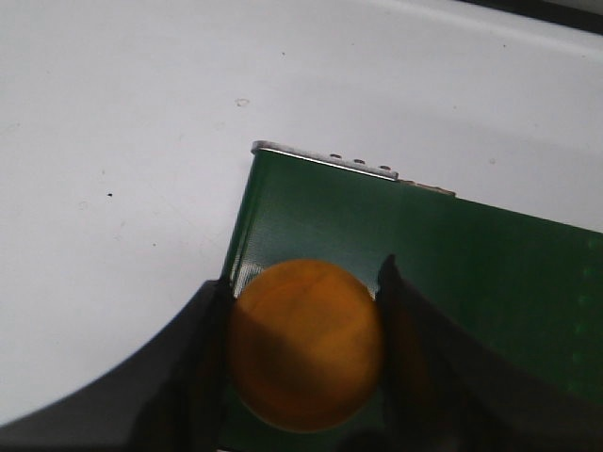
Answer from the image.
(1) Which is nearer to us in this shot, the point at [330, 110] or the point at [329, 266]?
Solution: The point at [329, 266].
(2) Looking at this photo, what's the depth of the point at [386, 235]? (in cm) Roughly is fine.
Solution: 25 cm.
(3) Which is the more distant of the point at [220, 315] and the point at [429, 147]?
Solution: The point at [429, 147].
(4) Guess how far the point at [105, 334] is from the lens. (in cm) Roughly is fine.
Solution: 30 cm.
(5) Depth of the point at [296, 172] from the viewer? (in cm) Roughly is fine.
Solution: 25 cm.
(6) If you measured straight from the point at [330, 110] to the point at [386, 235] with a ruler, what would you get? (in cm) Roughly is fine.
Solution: 12 cm.
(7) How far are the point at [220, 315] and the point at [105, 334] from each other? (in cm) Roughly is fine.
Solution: 22 cm.
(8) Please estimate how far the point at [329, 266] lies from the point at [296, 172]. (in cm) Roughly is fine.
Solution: 13 cm.
